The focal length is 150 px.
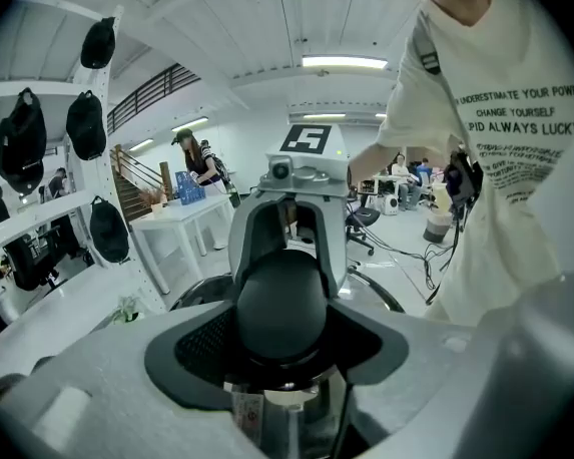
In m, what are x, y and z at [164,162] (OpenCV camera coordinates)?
(-2.915, -1.597, 2.816)

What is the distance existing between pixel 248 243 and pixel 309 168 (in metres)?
0.10

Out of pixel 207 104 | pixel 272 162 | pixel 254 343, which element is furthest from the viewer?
pixel 207 104

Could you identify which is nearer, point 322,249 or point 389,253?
point 322,249

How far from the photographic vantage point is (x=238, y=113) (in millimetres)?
3381

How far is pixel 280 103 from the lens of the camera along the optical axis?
336.9cm

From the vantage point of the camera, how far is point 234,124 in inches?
137.00

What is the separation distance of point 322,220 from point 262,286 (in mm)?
75

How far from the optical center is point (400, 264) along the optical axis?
143.2cm

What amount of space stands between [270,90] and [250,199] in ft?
13.29

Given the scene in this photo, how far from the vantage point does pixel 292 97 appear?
10.400 ft

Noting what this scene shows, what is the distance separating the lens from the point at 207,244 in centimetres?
208.4

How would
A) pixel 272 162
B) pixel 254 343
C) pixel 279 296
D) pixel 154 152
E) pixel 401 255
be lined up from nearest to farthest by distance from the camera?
pixel 254 343
pixel 279 296
pixel 272 162
pixel 401 255
pixel 154 152

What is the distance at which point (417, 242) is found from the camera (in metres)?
1.79

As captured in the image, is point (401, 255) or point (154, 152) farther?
point (154, 152)

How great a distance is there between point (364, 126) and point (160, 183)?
6302 millimetres

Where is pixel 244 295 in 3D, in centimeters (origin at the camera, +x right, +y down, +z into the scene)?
(-2.9, 4.5, 9.7)

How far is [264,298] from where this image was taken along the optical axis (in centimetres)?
9.6

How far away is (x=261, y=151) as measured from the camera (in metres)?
3.78

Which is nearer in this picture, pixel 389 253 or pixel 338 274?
pixel 338 274

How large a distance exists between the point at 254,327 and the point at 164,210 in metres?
1.44

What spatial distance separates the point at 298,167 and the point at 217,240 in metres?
2.19

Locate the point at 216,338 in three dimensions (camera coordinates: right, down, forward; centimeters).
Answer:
(-4.2, 6.7, 7.6)
